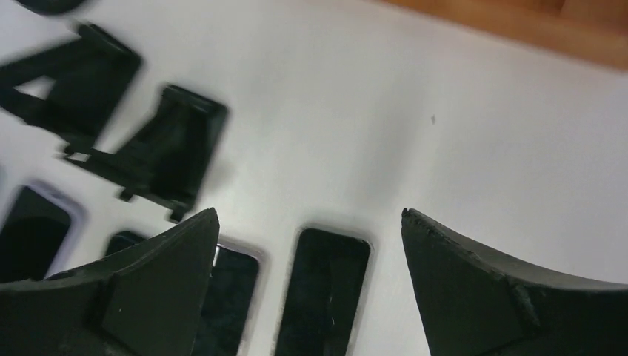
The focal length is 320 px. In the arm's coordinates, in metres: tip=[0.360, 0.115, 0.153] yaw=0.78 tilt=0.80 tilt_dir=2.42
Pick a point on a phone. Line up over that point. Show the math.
Phone: pixel (330, 263)
Where the gripper would land: (322, 182)
Gap right in the picture ≈ 0.008 m
Gap up in the picture ≈ -0.077 m
Picture right, in the arm's axes = (cos(yaw), sin(yaw)) = (cos(0.78), sin(0.78)) = (0.711, 0.703)
Picture up, in the arm's axes = (-sin(yaw), cos(yaw)) = (-0.703, 0.711)
Move = gap right · picture right + gap up · picture up = 0.008 · (0.711, 0.703) + (-0.077) · (-0.703, 0.711) = (0.060, -0.049) m
Goal = tip + move = (0.360, 0.115) + (0.060, -0.049) = (0.420, 0.066) m
Length of the move = √(0.060² + (-0.049)²) = 0.077 m
Lined up before moving (within 0.02 m)? 0.077 ≥ 0.02, so no
